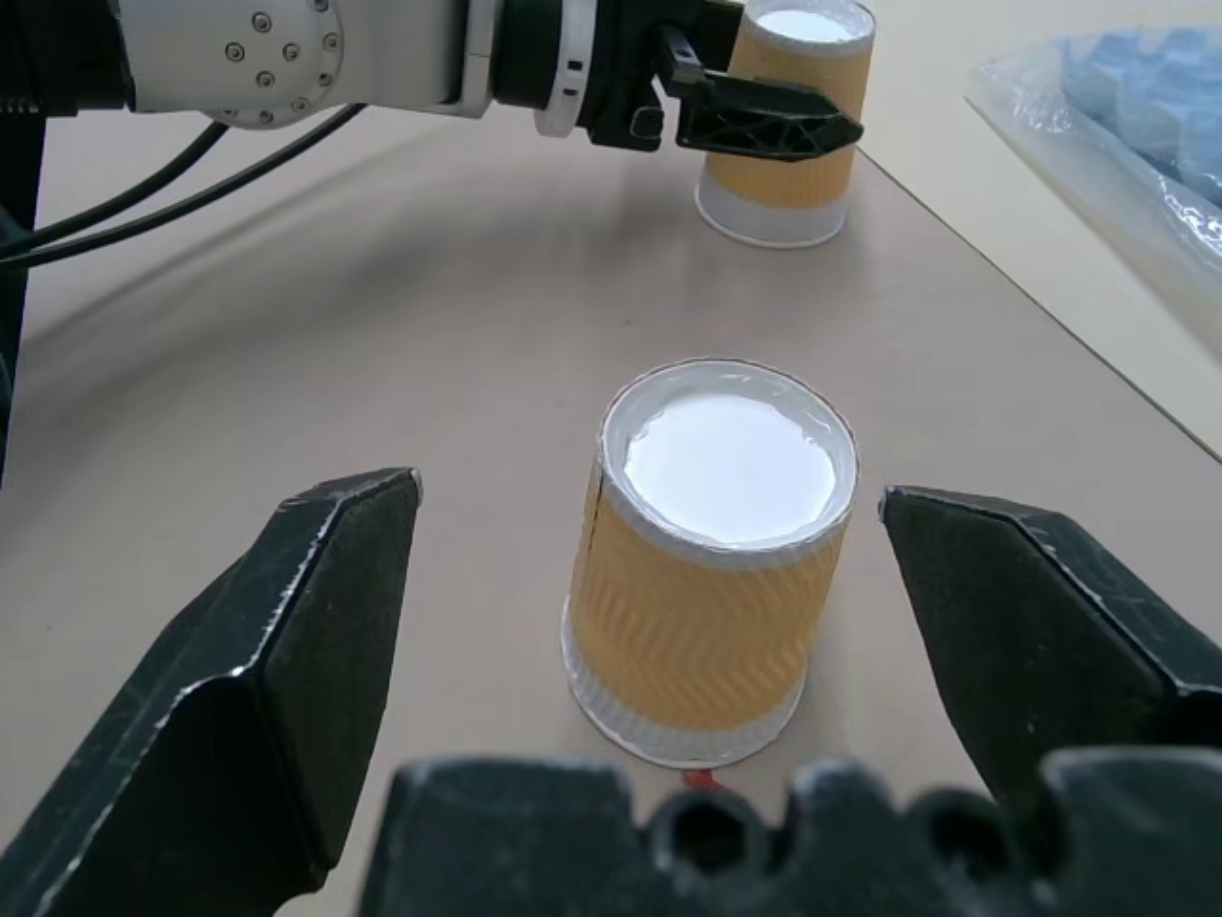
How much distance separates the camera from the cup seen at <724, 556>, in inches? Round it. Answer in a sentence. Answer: Along the camera's viewing axis, the cup seen at <724, 556> is 6 in out.
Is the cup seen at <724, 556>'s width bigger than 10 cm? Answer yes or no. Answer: no
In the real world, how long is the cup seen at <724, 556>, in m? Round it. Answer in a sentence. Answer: The physical length of the cup seen at <724, 556> comes to roughly 0.10 m.
